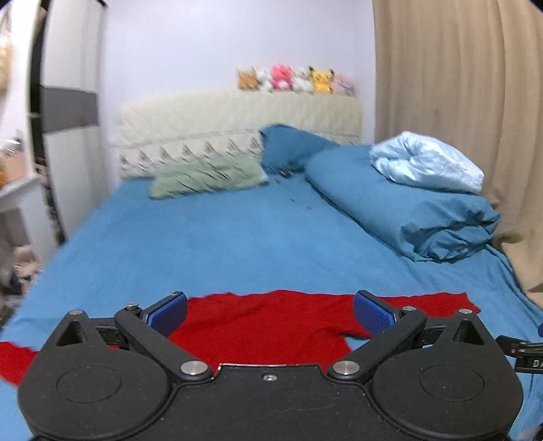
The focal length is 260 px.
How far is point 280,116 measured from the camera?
170.1cm

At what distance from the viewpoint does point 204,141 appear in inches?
65.02

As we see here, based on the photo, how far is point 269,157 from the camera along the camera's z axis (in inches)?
64.84

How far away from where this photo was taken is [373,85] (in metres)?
1.620

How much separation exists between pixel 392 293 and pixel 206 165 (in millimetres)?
1213

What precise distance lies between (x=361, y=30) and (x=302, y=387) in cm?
230.0

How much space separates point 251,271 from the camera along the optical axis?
2.266 ft

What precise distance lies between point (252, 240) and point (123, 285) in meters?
0.439

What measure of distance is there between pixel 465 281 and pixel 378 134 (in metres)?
1.114

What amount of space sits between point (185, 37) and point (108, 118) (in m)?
0.824

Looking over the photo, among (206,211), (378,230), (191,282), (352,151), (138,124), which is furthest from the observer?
(138,124)

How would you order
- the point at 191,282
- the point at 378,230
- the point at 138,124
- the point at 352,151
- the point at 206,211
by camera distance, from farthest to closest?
1. the point at 138,124
2. the point at 352,151
3. the point at 206,211
4. the point at 378,230
5. the point at 191,282

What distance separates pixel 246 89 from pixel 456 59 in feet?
4.486

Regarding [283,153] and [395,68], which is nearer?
[395,68]

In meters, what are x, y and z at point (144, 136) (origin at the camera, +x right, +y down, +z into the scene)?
(-0.873, -0.593, 1.563)

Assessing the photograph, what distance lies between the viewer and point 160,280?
2.110 feet

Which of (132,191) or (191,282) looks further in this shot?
(132,191)

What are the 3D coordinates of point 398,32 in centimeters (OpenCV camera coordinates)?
(69.0, -105.0, 101.2)

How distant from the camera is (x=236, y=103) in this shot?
163.3 cm

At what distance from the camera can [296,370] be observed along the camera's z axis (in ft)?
0.194

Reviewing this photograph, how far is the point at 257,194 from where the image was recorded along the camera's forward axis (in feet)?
4.256

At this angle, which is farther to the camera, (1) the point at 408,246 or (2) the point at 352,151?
(2) the point at 352,151

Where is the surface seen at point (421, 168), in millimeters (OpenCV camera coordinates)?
(494, -180, 739)
